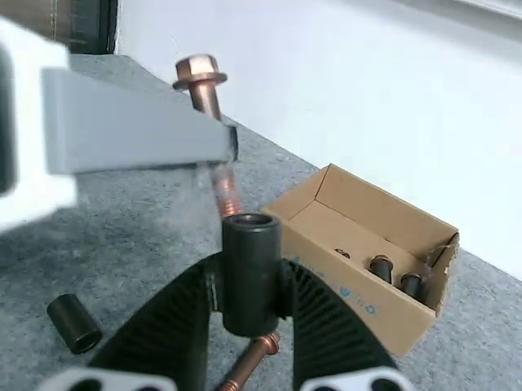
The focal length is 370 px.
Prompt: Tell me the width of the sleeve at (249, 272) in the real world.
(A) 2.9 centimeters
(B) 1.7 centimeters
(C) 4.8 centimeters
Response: (B)

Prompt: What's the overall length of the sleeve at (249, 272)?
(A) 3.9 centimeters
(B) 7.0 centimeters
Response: (A)

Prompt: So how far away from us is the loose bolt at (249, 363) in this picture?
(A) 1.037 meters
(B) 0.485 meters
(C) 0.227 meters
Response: (C)

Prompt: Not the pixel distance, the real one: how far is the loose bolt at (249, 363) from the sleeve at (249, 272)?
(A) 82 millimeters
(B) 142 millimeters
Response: (B)

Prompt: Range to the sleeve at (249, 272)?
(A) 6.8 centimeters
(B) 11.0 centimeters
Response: (B)

